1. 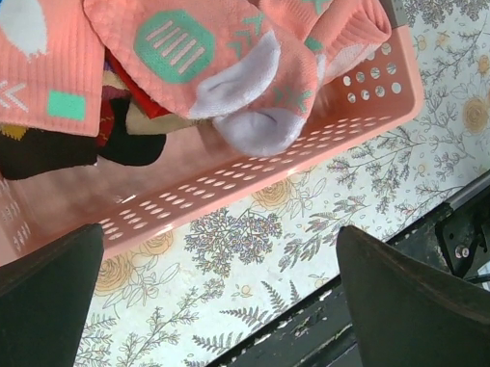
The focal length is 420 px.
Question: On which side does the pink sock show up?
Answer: left

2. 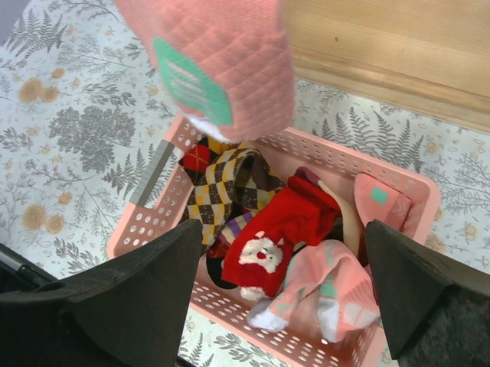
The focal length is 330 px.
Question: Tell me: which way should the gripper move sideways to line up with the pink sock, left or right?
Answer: right

